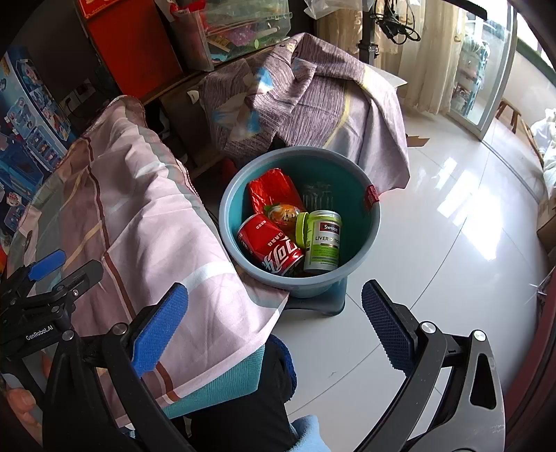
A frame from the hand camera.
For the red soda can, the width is 0.06 m.
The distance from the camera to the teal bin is 0.36 m.
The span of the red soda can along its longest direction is 0.10 m.
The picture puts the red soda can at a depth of 0.31 m.
